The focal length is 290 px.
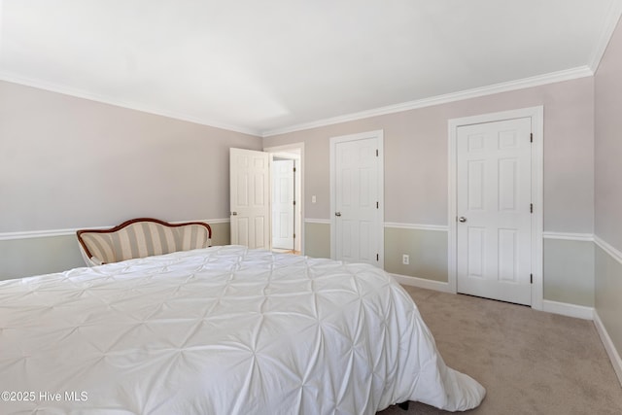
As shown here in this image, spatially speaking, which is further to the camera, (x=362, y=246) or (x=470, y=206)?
(x=362, y=246)

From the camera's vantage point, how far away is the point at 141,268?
2094 millimetres

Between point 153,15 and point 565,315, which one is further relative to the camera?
point 565,315

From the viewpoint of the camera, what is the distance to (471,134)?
11.0ft

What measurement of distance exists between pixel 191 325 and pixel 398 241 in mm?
3272

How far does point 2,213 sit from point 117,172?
1038 mm

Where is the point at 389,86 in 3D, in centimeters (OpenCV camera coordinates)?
(85, -131, 321)

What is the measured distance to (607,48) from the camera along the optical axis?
7.25 ft

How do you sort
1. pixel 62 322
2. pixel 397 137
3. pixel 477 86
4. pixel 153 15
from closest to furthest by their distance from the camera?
pixel 62 322
pixel 153 15
pixel 477 86
pixel 397 137

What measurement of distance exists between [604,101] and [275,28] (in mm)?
2662

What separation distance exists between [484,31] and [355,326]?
2264 mm

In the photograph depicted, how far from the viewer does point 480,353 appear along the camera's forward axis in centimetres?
220

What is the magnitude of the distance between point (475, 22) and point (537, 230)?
2133mm

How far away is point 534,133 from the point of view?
3.00 meters

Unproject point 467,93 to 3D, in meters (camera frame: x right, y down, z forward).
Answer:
(1.78, -1.29, 3.34)

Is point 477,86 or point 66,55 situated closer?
point 66,55

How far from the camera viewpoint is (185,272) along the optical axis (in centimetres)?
193

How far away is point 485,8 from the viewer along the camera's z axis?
1.89 meters

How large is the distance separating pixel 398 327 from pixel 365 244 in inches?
107

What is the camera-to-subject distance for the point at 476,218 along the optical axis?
3352 mm

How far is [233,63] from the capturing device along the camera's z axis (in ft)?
8.60

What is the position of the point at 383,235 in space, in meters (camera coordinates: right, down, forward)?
(1.00, 0.39, 4.07)

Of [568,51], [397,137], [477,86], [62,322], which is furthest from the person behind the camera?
[397,137]
